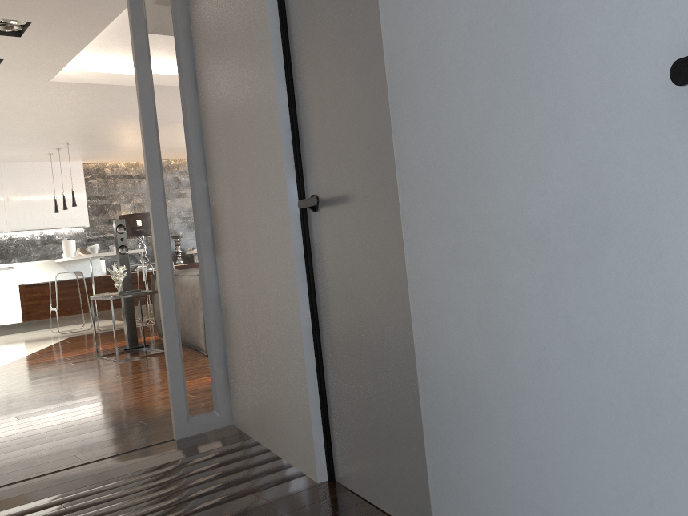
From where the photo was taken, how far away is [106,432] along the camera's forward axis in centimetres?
366

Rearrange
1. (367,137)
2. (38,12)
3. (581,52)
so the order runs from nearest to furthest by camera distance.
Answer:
(581,52) → (367,137) → (38,12)

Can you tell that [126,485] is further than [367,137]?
Yes

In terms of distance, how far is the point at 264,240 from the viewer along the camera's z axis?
2.74 m

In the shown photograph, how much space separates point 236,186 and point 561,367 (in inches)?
86.9

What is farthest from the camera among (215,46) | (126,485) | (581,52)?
(215,46)

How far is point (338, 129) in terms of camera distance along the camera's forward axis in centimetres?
215

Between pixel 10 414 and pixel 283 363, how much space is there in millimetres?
2544

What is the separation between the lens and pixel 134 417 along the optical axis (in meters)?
3.92

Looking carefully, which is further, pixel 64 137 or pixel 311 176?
pixel 64 137

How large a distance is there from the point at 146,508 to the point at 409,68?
1853 mm

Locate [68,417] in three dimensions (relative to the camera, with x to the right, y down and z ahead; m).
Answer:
(-1.54, 0.90, 4.14)

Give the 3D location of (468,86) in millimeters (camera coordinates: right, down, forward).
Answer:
(201, -277, 1124)

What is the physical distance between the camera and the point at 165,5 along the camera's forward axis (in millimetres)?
3394

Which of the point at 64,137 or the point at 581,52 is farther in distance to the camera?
the point at 64,137

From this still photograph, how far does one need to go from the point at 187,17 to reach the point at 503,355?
112 inches

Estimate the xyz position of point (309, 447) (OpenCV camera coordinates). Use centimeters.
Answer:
(-12, 67, 252)

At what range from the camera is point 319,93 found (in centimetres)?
226

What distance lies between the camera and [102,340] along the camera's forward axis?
26.8ft

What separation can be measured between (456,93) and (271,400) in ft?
6.50

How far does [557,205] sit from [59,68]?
5.94m

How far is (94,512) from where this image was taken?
249 centimetres

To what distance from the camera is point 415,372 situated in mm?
1877
